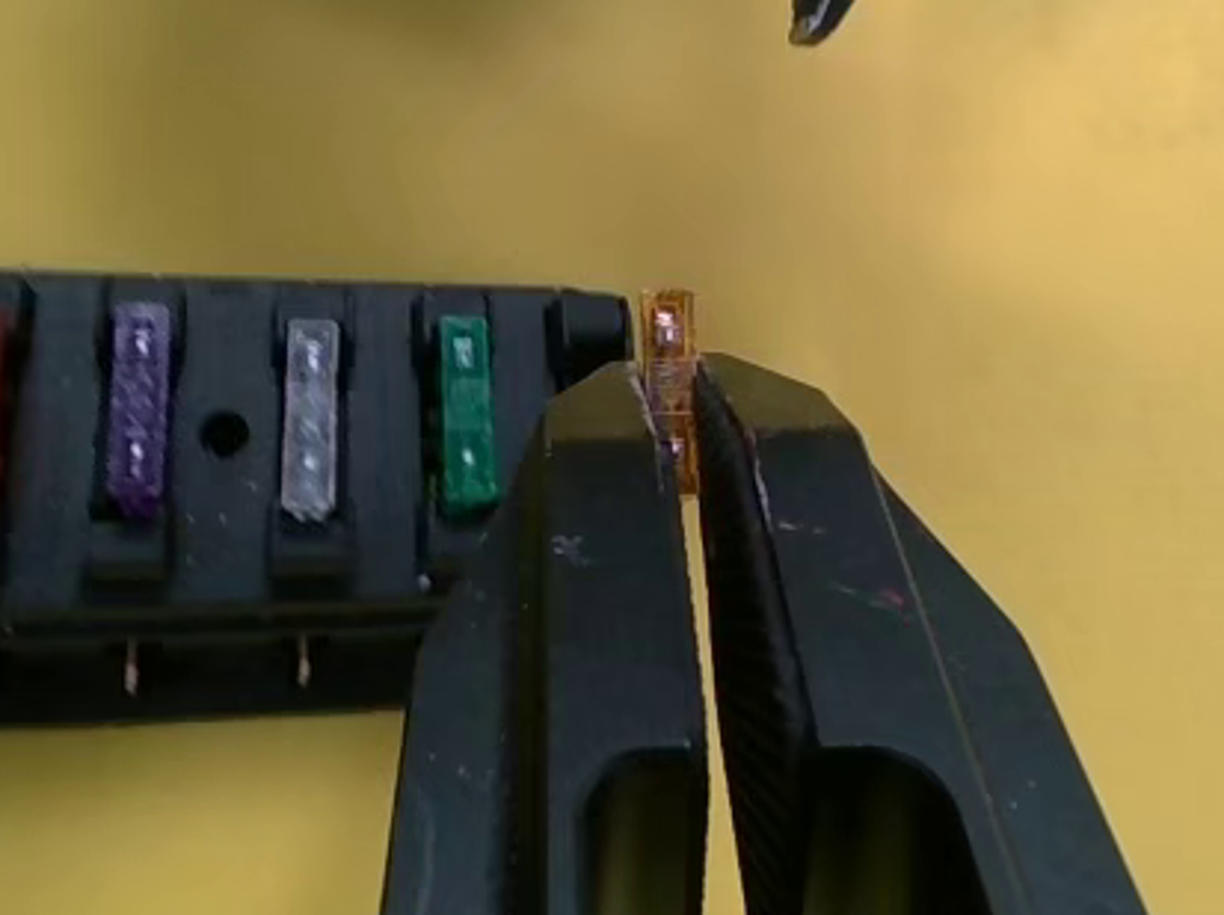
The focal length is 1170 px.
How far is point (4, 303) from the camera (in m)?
0.118
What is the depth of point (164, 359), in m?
0.118
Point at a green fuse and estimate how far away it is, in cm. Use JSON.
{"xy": [469, 481], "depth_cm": 12.1}
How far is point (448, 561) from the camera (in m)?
0.120
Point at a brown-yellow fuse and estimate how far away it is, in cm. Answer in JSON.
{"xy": [668, 339], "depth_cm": 11.3}
